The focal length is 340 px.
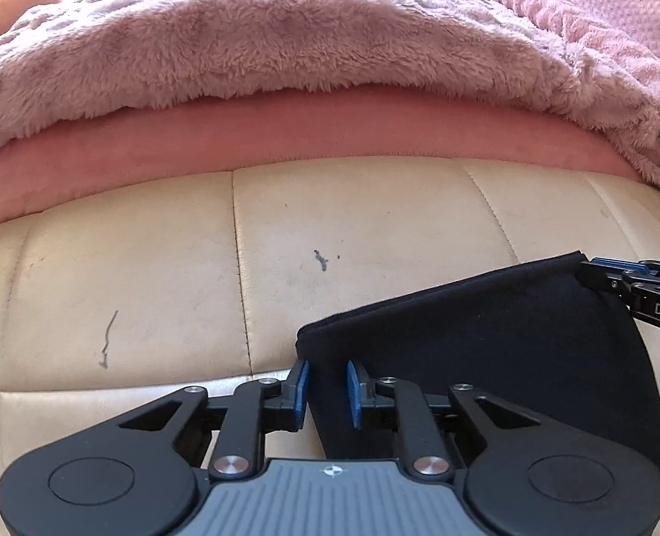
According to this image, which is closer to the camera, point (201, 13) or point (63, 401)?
point (63, 401)

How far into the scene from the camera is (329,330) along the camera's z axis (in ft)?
0.521

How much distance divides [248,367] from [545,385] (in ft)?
0.571

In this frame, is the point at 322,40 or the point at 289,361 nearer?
the point at 289,361

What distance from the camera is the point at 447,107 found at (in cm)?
30.4

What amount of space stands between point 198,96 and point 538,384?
0.339 meters

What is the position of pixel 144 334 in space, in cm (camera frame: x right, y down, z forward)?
(-10.9, 3.8, 17.5)

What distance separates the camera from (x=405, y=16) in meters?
0.246

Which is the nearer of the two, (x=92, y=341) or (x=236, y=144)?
(x=92, y=341)

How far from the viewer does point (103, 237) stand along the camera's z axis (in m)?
0.207

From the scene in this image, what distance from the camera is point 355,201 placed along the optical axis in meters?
0.242

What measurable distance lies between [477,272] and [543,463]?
185mm

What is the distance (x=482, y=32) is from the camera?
10.64 inches

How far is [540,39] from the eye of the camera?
33.3cm

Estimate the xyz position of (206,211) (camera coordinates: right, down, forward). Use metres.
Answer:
(-0.087, -0.041, 0.226)

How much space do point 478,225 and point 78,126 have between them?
36.5cm

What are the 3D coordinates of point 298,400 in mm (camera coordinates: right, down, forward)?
(-10, 42, 102)

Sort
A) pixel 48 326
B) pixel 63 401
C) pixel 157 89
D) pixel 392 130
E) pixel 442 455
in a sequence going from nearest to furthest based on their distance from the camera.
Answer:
pixel 442 455 < pixel 63 401 < pixel 48 326 < pixel 157 89 < pixel 392 130

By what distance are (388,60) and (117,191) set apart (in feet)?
0.837

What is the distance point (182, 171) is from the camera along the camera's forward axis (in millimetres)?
247

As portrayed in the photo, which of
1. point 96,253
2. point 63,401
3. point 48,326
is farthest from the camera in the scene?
point 96,253

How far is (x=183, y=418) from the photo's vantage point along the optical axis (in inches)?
2.85

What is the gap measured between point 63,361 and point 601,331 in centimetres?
36.0
